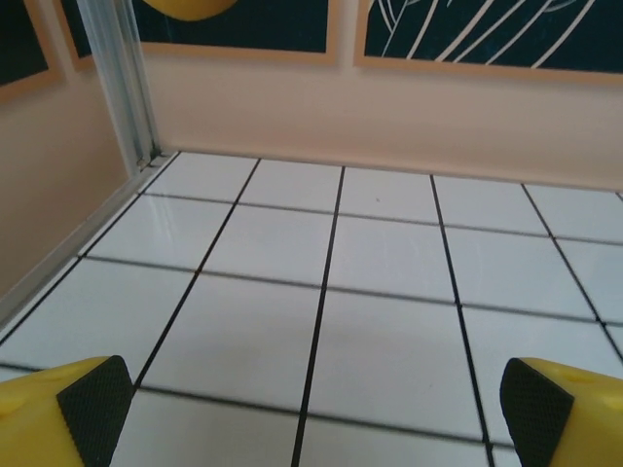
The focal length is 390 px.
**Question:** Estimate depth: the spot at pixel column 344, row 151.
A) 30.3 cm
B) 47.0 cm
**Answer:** B

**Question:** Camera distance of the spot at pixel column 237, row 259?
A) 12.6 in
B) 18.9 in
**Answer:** A

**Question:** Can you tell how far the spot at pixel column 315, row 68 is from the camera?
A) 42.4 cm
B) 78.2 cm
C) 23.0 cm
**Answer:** A

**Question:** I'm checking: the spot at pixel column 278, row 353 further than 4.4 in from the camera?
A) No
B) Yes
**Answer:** B

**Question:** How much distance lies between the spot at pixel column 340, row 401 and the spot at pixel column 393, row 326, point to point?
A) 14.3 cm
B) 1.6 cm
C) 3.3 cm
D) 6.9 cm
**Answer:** D

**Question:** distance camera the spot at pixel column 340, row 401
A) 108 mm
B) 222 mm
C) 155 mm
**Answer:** B

